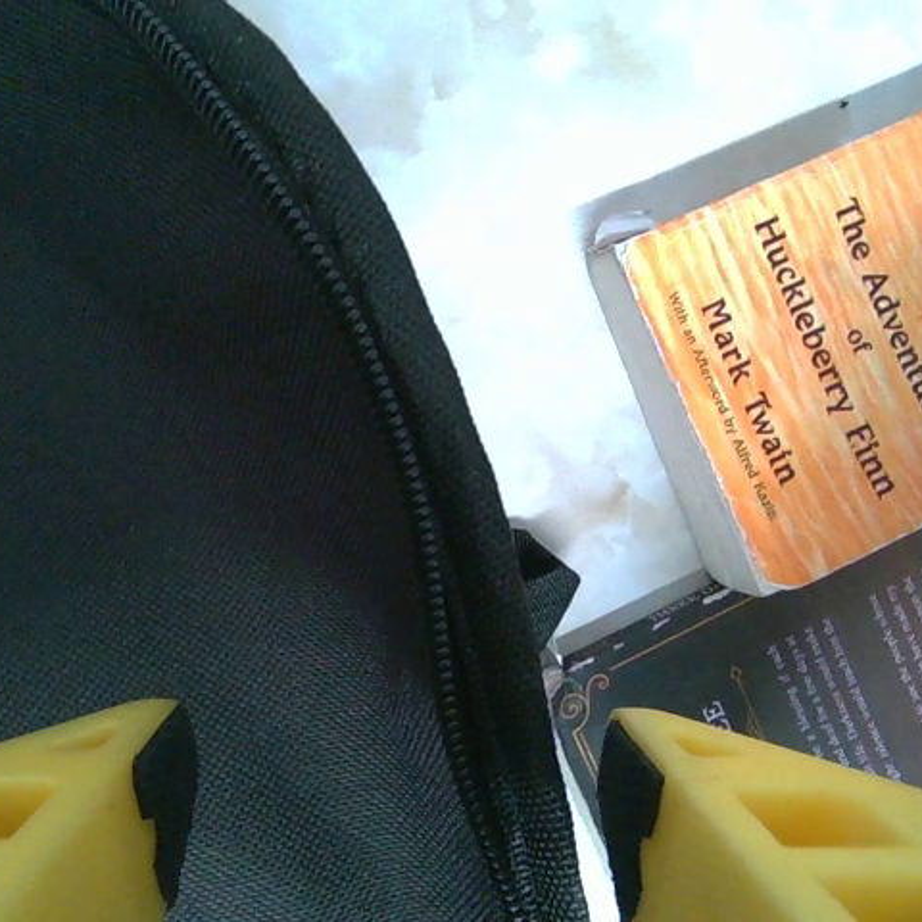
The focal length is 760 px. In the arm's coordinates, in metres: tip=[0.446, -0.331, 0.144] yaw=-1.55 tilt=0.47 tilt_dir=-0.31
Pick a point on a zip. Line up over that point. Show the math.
Zip: pixel (187, 66)
Spot straight below the gripper: (332, 599)
Error right in the image ≈ -0.027 m
Error up in the image ≈ 0.092 m
Image right, in the arm's axes = (cos(yaw), sin(yaw)) = (cos(-1.55), sin(-1.55)) = (0.021, -1.000)
Image up, in the arm's axes = (-sin(yaw), cos(yaw)) = (1.000, 0.021)
Move = error right × image right + error up × image up = -0.027 × (0.021, -1.000) + 0.092 × (1.000, 0.021) = (0.091, 0.029) m
Target = tip + move = (0.446, -0.331) + (0.091, 0.029) = (0.537, -0.302) m
Distance to move = √(0.091² + 0.029²) = 0.096 m
Already lined up (within 0.02 m)? 0.096 ≥ 0.02, so no
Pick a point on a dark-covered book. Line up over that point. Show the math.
Dark-covered book: pixel (878, 671)
Spot straight below the gripper: (332, 599)
Error right in the image ≈ 0.168 m
Error up in the image ≈ -0.030 m
Image right, in the arm's axes = (cos(yaw), sin(yaw)) = (cos(-1.55), sin(-1.55)) = (0.021, -1.000)
Image up, in the arm's axes = (-sin(yaw), cos(yaw)) = (1.000, 0.021)
Move = error right × image right + error up × image up = 0.168 × (0.021, -1.000) + (-0.030) × (1.000, 0.021) = (-0.026, -0.169) m
Target = tip + move = (0.446, -0.331) + (-0.026, -0.169) = (0.420, -0.500) m
Distance to move = √((-0.026)² + (-0.169)²) = 0.171 m
Already lined up (within 0.02 m)? 0.171 ≥ 0.02, so no
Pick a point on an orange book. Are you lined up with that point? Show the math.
Orange book: pixel (828, 312)
Spot straight below the gripper: (332, 599)
Error right in the image ≈ 0.139 m
Error up in the image ≈ 0.076 m
Image right, in the arm's axes = (cos(yaw), sin(yaw)) = (cos(-1.55), sin(-1.55)) = (0.021, -1.000)
Image up, in the arm's axes = (-sin(yaw), cos(yaw)) = (1.000, 0.021)
Move = error right × image right + error up × image up = 0.139 × (0.021, -1.000) + 0.076 × (1.000, 0.021) = (0.079, -0.137) m
Target = tip + move = (0.446, -0.331) + (0.079, -0.137) = (0.525, -0.468) m
Distance to move = √(0.079² + (-0.137)²) = 0.158 m
Lined up (within 0.02 m)? 0.158 ≥ 0.02, so no
